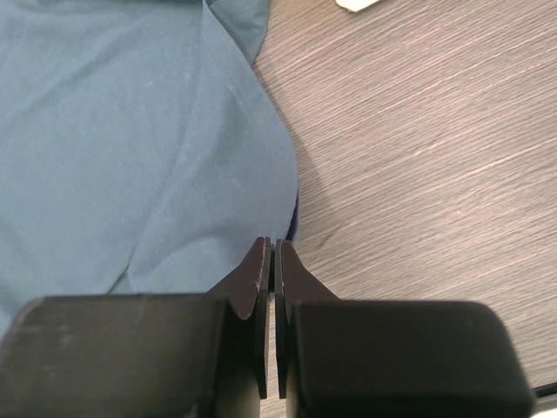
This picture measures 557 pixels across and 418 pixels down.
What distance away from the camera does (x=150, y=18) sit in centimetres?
29.4

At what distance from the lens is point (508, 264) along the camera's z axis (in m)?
0.235

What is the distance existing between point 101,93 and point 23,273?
188 millimetres

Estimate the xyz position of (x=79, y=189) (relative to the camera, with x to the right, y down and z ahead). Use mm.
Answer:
(-184, -18, 311)

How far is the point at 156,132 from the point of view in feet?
0.963

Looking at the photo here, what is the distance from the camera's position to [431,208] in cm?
24.5

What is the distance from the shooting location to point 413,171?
24.8 cm

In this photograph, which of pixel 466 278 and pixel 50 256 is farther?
pixel 50 256

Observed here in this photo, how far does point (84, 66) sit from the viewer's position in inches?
12.18

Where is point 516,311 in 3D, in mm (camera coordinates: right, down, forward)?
(164, 71, 234)

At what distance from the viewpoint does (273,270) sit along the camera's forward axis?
0.113 m

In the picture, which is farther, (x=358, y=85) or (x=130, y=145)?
(x=130, y=145)

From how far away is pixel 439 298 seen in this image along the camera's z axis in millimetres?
245

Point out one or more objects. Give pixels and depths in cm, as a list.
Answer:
- cloth (113, 130): 30.3 cm

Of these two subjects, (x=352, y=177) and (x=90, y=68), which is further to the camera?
(x=90, y=68)

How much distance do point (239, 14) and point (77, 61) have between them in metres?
0.160

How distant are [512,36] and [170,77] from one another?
26.1 cm

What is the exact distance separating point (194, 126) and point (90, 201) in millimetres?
121
